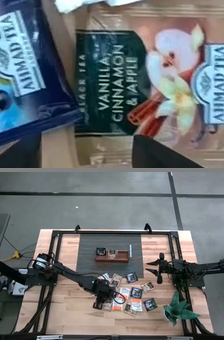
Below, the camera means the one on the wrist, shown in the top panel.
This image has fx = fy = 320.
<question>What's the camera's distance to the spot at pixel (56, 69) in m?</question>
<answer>0.126</answer>
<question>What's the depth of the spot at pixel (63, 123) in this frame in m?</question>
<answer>0.126</answer>
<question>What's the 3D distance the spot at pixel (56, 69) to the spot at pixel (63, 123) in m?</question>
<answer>0.022</answer>
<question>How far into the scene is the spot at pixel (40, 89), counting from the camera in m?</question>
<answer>0.124</answer>
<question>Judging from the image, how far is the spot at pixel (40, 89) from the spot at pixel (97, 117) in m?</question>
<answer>0.026</answer>
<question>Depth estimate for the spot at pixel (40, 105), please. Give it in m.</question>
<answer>0.124</answer>
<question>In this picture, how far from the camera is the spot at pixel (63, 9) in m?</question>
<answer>0.127</answer>
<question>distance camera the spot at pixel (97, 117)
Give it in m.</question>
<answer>0.131</answer>
